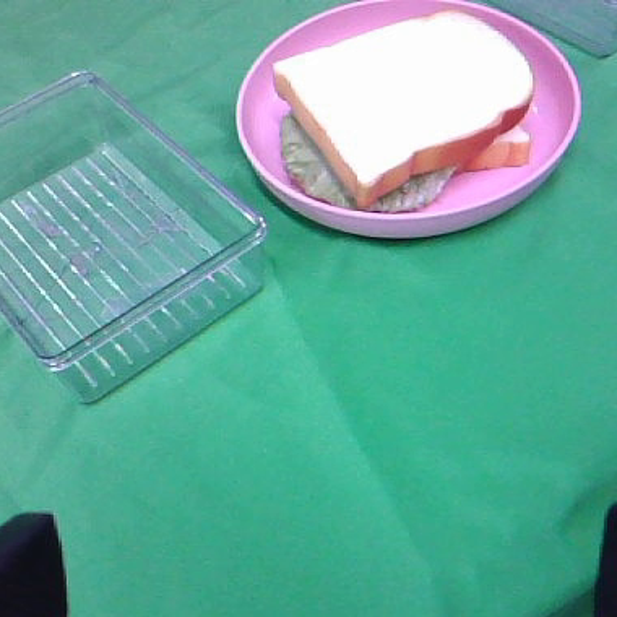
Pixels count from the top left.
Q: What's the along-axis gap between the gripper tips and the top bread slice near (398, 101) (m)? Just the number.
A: 0.398
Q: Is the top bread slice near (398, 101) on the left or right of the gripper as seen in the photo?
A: right
